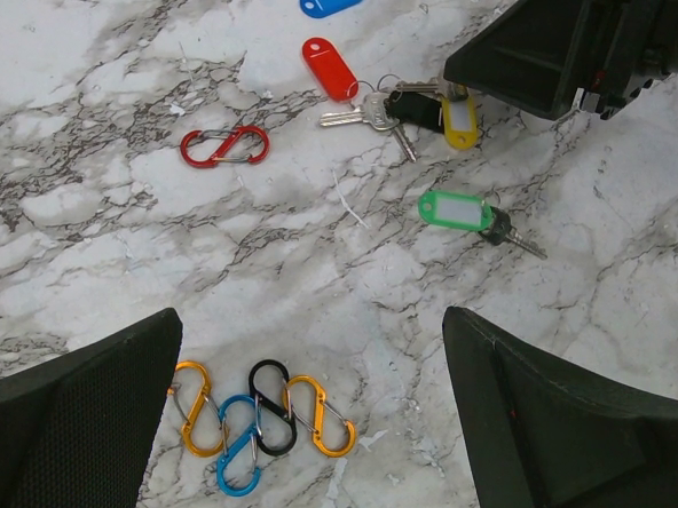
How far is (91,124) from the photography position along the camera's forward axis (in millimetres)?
255

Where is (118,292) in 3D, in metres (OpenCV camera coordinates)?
(-0.120, 0.021, 0.241)

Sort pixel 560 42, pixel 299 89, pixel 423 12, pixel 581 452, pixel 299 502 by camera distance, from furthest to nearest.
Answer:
pixel 423 12, pixel 299 89, pixel 299 502, pixel 560 42, pixel 581 452

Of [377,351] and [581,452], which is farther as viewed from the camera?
[377,351]

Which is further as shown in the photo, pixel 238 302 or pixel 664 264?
pixel 664 264

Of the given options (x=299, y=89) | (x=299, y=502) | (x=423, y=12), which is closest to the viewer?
(x=299, y=502)

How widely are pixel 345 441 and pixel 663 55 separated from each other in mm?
241

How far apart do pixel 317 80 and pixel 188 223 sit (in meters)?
0.12

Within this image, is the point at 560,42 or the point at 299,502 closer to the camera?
the point at 560,42

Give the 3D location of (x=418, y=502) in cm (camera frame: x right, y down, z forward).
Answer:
(4.5, 14.2, 25.2)

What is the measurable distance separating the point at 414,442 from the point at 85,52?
0.980 feet

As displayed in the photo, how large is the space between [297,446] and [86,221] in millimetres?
170

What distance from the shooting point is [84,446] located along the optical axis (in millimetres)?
88

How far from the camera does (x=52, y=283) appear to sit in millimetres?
235

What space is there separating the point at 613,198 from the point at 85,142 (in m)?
0.34

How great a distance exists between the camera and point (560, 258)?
11.83 inches

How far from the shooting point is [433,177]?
0.959 feet

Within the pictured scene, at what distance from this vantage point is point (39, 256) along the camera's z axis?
236mm

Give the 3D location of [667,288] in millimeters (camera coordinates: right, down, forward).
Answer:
(230, 24, 313)

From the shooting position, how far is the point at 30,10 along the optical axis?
0.852 ft

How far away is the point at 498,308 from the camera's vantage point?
285mm

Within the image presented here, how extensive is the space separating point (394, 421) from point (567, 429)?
0.646 ft

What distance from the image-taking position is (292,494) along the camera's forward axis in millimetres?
239
